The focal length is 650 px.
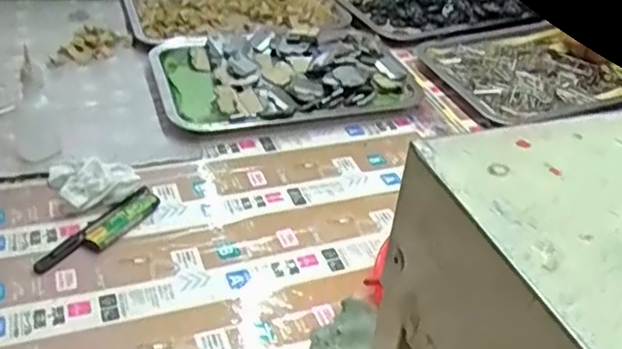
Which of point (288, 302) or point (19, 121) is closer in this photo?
point (288, 302)

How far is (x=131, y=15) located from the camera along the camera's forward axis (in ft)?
2.981

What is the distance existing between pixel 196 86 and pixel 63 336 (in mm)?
372

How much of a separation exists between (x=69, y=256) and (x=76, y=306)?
5.4cm

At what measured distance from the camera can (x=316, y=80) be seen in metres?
0.769

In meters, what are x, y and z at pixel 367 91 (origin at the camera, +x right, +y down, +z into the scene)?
(0.067, -0.098, 0.762)

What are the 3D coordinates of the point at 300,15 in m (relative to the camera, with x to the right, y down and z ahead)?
(-0.015, -0.228, 0.925)

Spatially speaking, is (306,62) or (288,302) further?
(306,62)

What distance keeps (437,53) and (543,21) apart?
8.14 inches

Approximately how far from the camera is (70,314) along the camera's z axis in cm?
50.1

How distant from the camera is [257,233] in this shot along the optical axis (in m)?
0.594

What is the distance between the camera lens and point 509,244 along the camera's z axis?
0.180 metres

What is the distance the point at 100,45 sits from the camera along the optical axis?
0.849 m

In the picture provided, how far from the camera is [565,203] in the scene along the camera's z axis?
196mm

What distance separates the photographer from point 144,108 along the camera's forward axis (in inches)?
28.92

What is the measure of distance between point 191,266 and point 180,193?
9.5 centimetres

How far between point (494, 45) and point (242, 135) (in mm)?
417

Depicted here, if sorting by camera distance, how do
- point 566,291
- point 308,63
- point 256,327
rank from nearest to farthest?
point 566,291
point 256,327
point 308,63

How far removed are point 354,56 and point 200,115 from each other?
211mm

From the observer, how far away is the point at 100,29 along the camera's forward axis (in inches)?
34.52

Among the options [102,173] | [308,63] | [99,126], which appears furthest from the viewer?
[308,63]

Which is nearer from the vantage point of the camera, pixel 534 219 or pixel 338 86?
pixel 534 219

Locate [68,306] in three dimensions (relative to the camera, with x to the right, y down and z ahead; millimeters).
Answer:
(-189, 103, 504)
